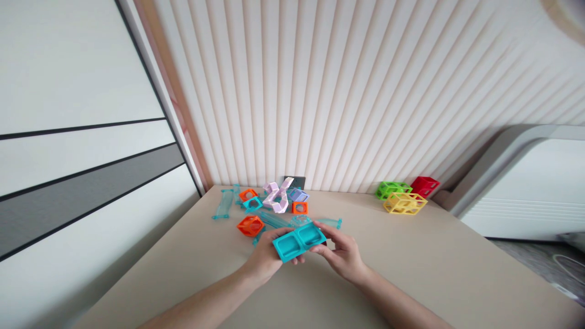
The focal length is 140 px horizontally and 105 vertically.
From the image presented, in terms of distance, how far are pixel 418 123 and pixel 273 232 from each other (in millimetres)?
567

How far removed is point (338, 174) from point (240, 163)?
0.395 m

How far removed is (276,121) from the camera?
44.8 centimetres

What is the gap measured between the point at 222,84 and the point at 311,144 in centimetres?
34.6

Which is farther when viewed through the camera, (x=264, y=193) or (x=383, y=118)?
(x=264, y=193)

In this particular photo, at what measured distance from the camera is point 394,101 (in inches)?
15.53

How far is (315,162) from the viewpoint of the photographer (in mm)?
541

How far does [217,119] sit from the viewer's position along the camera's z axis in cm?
45.8

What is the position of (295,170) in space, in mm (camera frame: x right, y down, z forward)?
(28, 54, 569)

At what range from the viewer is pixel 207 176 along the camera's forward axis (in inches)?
24.74

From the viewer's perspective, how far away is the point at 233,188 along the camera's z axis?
564mm

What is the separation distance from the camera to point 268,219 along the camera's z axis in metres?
0.429

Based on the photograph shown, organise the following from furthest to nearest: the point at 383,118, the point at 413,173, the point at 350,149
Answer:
1. the point at 413,173
2. the point at 350,149
3. the point at 383,118

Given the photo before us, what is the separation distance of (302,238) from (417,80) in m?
0.562

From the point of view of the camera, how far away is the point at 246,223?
39.2 centimetres

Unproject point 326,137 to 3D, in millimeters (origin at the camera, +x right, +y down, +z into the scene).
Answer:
(127, -99, 476)

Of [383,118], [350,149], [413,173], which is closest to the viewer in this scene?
[383,118]

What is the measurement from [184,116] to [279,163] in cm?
37.6

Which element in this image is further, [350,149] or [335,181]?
[335,181]

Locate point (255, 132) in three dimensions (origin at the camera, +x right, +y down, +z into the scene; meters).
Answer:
(-0.112, -0.123, 0.480)

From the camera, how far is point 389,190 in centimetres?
55.4

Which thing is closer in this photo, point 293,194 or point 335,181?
point 293,194

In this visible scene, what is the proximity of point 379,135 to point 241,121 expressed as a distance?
1.476 ft
